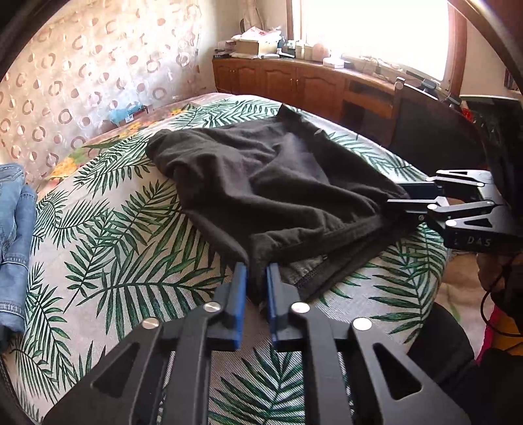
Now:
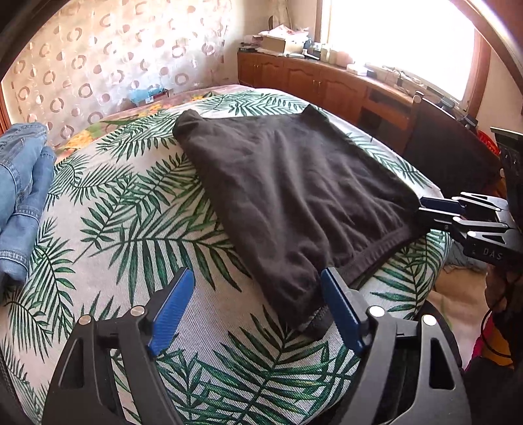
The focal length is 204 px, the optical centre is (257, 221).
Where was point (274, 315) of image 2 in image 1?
[266, 356]
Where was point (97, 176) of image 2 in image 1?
[76, 214]
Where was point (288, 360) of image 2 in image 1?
[286, 399]
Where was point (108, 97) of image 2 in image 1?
[88, 120]
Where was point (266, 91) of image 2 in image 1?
[241, 98]
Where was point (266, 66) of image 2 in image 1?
[242, 71]
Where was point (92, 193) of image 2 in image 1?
[72, 234]
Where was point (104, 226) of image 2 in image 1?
[86, 272]
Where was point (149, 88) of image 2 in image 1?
[128, 106]
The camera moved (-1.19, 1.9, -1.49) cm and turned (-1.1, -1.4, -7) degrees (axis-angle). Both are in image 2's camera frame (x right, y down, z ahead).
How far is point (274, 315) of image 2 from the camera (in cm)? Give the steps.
Match in image 1: (266, 356)
Lens distortion: too large to triangulate
Depth: about 11.2 cm
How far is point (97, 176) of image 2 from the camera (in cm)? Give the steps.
Match in image 1: (76, 214)
Lens distortion: too large to triangulate
Depth: about 19.3 cm
